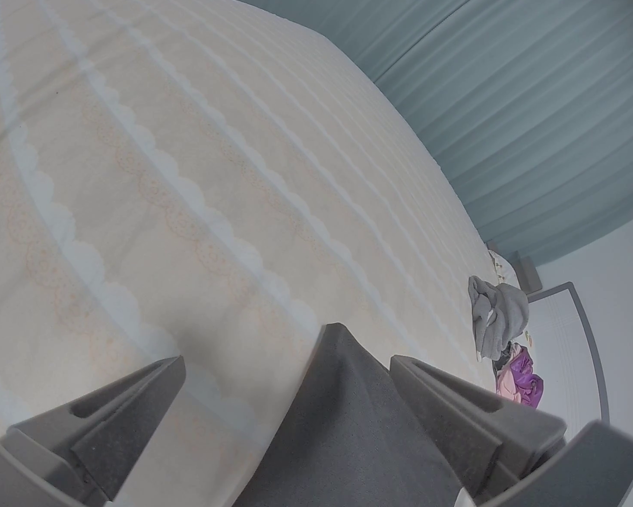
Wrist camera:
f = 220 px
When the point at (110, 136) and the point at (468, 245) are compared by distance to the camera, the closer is the point at (110, 136).
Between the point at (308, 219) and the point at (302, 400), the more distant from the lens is the point at (308, 219).
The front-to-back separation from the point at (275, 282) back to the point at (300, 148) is 9 centimeters.
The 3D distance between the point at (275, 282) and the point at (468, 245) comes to 80 centimeters.
